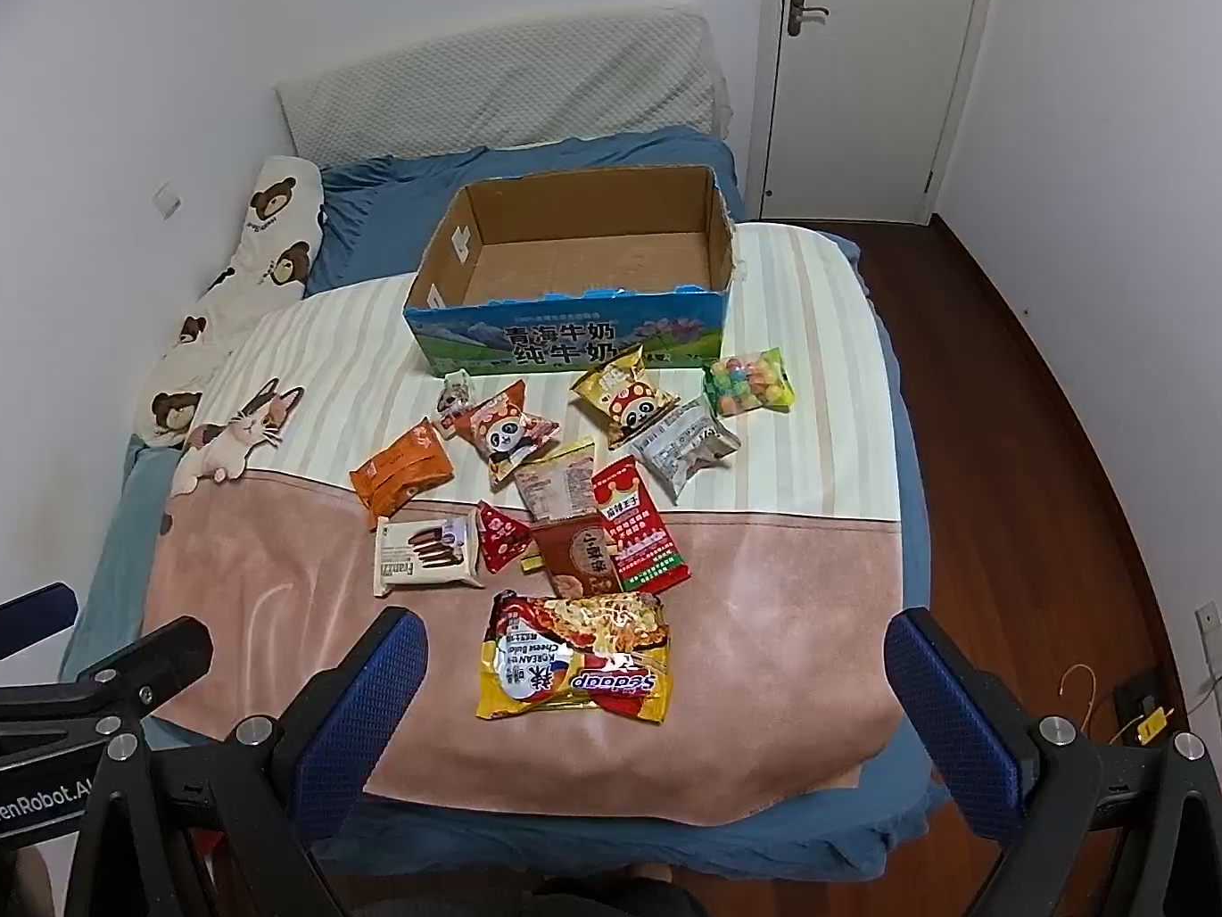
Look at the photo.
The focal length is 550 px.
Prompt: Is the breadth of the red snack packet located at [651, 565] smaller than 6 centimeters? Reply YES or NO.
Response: YES

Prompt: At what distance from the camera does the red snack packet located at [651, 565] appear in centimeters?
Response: 41.9 centimeters

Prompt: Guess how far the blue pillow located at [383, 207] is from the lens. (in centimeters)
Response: 142.7 centimeters

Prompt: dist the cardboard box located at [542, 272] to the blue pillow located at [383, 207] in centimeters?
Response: 123.0 centimeters

